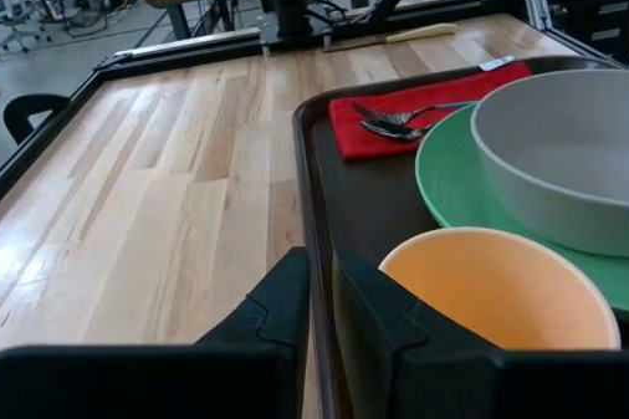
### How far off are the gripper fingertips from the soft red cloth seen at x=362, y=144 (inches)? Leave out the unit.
12.7

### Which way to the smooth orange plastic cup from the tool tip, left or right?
right

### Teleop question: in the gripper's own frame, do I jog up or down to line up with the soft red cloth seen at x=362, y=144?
down

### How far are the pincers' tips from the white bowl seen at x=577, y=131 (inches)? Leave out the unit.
12.7

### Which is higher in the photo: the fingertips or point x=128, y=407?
the fingertips

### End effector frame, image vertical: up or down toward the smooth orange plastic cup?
down

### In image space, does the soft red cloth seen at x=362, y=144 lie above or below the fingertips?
above

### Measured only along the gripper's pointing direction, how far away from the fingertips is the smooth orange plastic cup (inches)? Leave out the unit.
2.7

